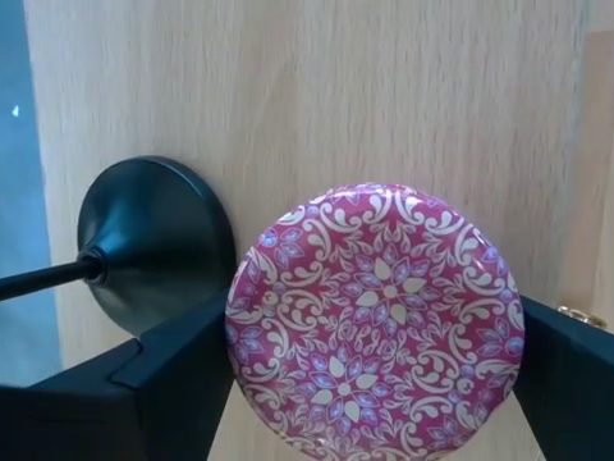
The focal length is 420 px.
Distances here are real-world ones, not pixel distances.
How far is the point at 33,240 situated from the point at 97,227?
1.871 metres

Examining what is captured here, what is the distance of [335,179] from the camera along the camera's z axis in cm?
13.2

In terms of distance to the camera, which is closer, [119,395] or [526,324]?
[119,395]

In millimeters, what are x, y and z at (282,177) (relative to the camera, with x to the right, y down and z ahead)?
(-8, -18, 139)

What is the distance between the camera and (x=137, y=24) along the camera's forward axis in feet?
0.486

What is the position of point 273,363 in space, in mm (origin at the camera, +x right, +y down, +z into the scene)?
(-7, 28, 89)

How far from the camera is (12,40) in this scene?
5.220ft

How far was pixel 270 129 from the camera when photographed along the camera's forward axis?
0.138 metres

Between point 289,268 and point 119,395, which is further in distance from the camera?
point 289,268

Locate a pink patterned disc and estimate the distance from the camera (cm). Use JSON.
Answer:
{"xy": [372, 319], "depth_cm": 8.5}

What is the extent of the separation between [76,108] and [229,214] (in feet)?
0.251

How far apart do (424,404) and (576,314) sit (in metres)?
0.192

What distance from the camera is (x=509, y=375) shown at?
8.1cm

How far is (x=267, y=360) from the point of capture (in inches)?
3.50

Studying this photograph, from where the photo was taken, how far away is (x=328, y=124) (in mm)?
132

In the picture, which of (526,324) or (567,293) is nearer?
(526,324)

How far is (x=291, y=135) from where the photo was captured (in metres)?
0.136
